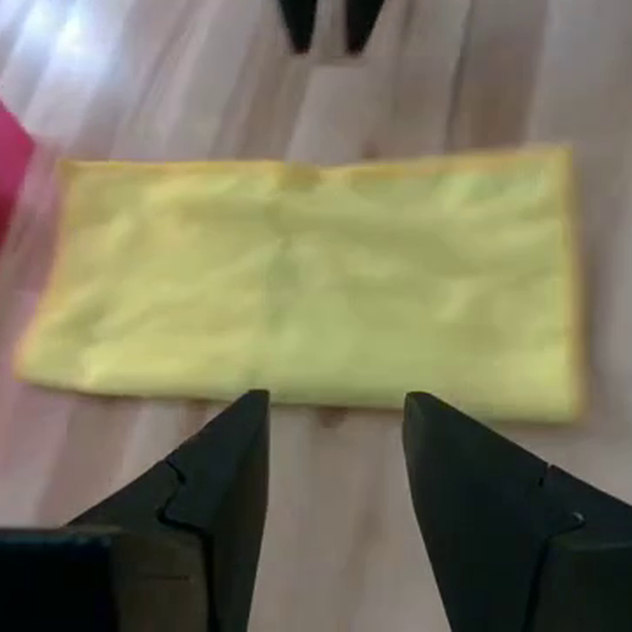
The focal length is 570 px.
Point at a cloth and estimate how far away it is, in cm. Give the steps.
Location: (344, 287)
Edges: (48, 285), (578, 285)
Apparent span = 578 - 48 = 530 px
True span ≈ 30.4 cm
Distance from the camera = focal length * true span / apparent span = 570 * 30.4 / 530 = 32.7 cm
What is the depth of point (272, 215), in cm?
31.9
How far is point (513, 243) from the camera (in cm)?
28.0
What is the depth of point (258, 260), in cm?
32.3
